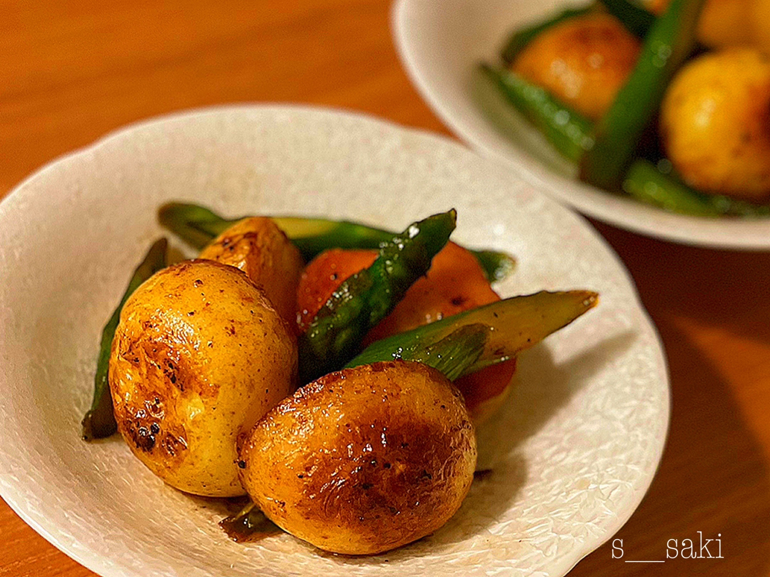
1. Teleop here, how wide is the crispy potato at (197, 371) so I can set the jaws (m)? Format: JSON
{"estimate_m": 0.033}
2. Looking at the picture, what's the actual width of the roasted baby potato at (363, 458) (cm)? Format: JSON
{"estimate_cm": 3.2}
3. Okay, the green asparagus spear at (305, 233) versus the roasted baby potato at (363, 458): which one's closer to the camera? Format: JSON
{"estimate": "roasted baby potato"}
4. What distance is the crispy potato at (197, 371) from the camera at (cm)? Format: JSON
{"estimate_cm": 23.6}
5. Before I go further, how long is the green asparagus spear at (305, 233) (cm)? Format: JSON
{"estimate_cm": 8.0}
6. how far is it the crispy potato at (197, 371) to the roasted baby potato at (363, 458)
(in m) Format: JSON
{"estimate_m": 0.034}
